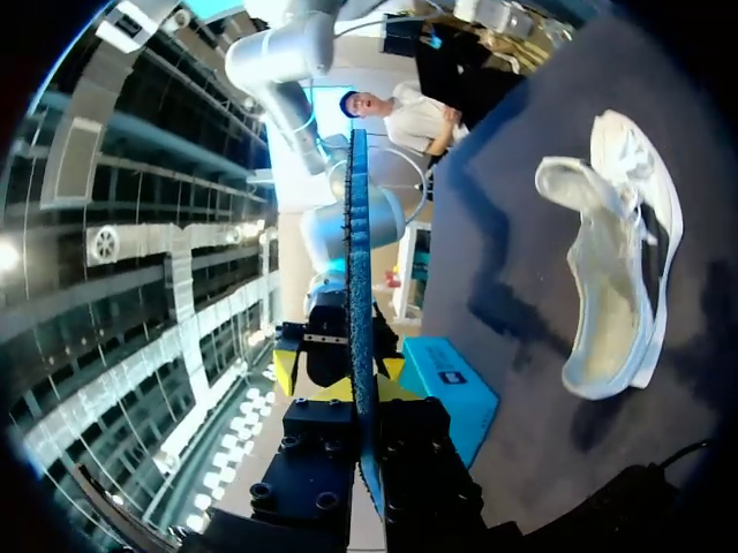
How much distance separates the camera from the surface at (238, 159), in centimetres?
Approx. 501.1 cm.
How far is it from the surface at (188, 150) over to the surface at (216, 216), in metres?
Approx. 1.814 m.
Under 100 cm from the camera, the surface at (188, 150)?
Nope.
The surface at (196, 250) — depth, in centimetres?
Approx. 425.4 cm.
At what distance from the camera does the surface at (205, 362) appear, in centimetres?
Approx. 458.5 cm.
